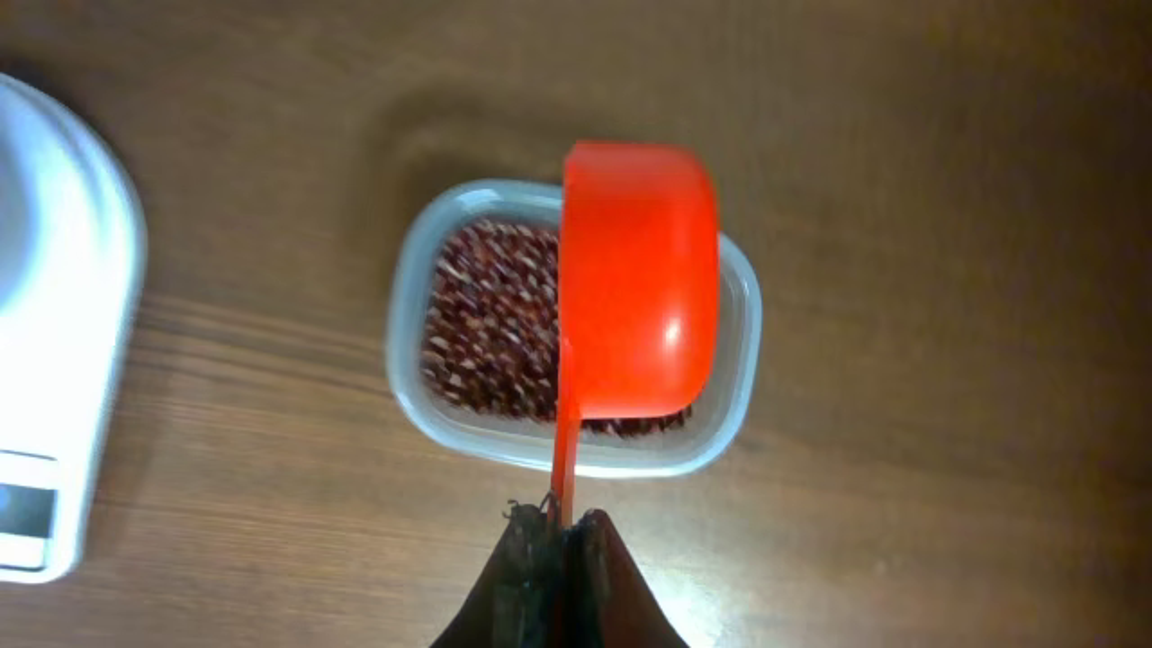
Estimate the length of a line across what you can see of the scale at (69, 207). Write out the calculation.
Physical size ≈ 20.9 cm
Edges: (72, 114), (72, 566)
Size in pixels = 566 − 114 = 452 px
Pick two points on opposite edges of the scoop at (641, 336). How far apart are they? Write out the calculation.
Physical size ≈ 2.6 cm
Edges: (560, 333), (713, 339)
Size in pixels = √((713 − 560)² + (339 − 333)²) = 153 px
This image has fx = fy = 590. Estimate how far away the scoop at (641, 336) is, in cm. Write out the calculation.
Depth = focal length × physical size ÷ size in pixels = 590 × 2.6 ÷ 153 = 10.0 cm
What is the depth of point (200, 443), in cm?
29.1
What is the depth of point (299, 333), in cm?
30.0
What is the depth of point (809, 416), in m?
0.35
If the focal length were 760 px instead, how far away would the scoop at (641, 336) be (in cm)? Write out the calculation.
Depth = focal length × physical size ÷ size in pixels = 760 × 2.6 ÷ 153 = 12.9 cm
